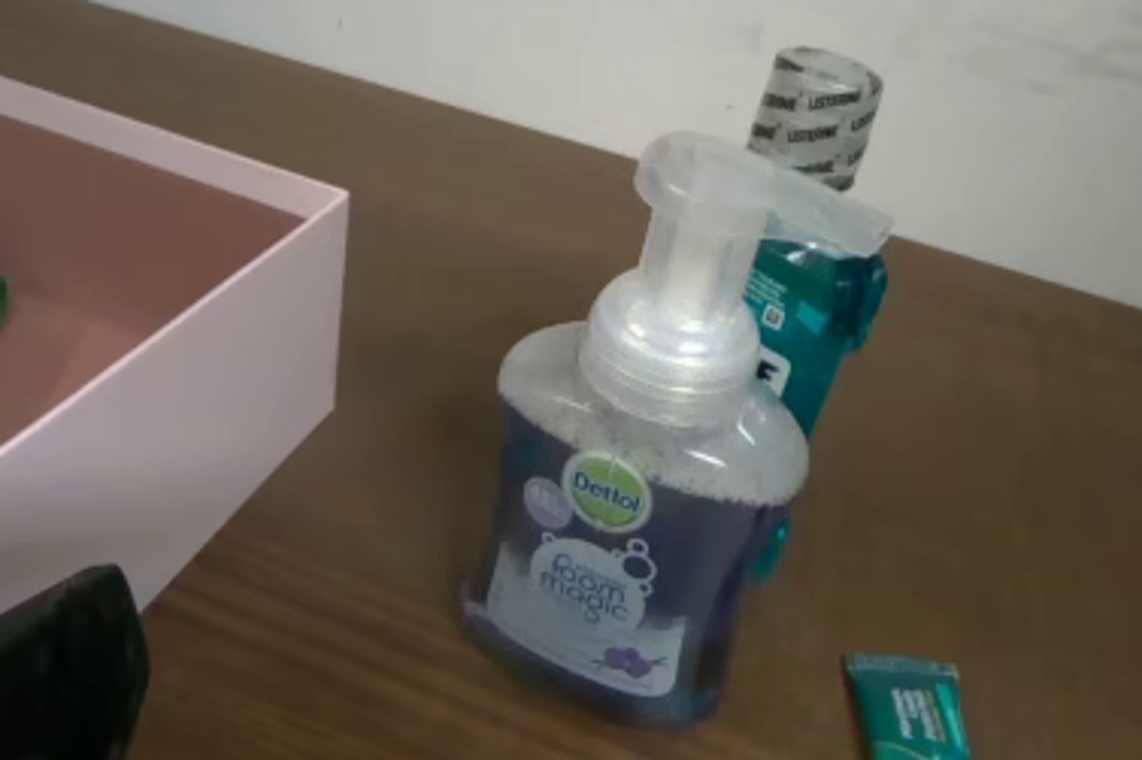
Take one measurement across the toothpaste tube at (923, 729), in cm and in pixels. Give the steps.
Real span ~ 2.8 cm
Endpoints: (868, 738), (961, 723)
Span in pixels = sqrt((961 - 868)**2 + (738 - 723)**2) = 94 px
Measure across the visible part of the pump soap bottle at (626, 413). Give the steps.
Real span ~ 8.0 cm
Endpoints: (504, 366), (801, 481)
Span in pixels = sqrt((801 - 504)**2 + (481 - 366)**2) = 318 px
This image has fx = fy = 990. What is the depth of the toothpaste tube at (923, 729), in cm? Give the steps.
Distance = focal length * real span / span in pixels = 990 * 2.8 / 94 = 29.5 cm
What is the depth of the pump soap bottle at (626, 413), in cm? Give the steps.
Distance = focal length * real span / span in pixels = 990 * 8.0 / 318 = 24.9 cm
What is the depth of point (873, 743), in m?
0.282
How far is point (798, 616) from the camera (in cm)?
32.9
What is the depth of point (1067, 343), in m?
0.550
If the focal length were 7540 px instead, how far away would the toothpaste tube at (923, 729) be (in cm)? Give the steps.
Distance = focal length * real span / span in pixels = 7540 * 2.8 / 94 = 224.6 cm
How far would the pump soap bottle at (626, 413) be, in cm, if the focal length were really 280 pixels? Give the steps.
Distance = focal length * real span / span in pixels = 280 * 8.0 / 318 = 7.0 cm
